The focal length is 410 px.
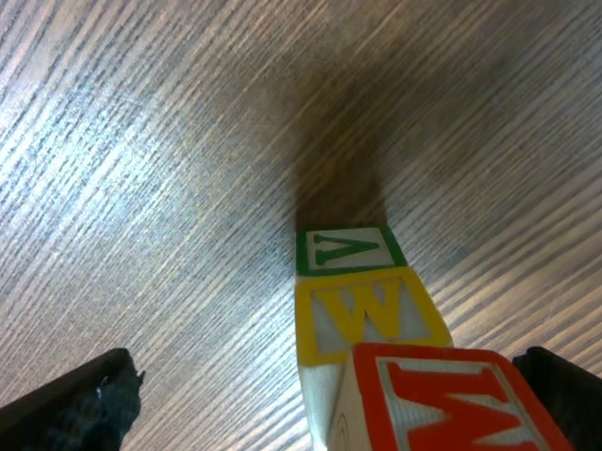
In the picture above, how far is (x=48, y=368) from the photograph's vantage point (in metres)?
0.153

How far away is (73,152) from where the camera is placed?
12.0 cm

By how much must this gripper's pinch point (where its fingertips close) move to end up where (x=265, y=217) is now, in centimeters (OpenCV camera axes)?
(-1.7, -3.6, 3.3)

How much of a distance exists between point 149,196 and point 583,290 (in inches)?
6.02

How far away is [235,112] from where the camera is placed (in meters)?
0.115

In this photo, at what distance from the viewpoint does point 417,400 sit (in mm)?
61

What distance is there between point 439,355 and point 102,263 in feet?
0.361

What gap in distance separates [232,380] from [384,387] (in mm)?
107

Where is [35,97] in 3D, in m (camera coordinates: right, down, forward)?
(-0.071, -0.034, 0.113)

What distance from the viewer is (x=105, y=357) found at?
88 mm

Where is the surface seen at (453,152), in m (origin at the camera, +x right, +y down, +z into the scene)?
(0.046, -0.022, 0.119)

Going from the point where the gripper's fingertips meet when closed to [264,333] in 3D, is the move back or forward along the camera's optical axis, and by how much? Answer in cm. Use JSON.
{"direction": "forward", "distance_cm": 5.2}

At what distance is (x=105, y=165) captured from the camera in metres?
0.121

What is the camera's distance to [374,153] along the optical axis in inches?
4.71

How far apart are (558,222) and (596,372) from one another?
0.077m

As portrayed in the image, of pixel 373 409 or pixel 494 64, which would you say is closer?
pixel 373 409

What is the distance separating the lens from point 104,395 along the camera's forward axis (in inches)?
3.34

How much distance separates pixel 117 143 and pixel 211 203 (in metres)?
0.031

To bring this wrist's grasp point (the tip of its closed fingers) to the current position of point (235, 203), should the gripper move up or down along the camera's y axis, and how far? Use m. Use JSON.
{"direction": "up", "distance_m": 0.041}

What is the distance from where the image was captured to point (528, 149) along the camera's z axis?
0.390 ft

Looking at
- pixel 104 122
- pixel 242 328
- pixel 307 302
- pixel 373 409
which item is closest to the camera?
pixel 373 409

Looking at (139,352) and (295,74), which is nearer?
(295,74)

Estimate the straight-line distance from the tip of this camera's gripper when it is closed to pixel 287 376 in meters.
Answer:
0.067

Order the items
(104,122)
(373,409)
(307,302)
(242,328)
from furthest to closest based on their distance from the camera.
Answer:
1. (242,328)
2. (104,122)
3. (307,302)
4. (373,409)

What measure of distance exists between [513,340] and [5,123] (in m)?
0.181

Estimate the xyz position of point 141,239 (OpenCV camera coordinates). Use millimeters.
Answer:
(-50, 5, 131)
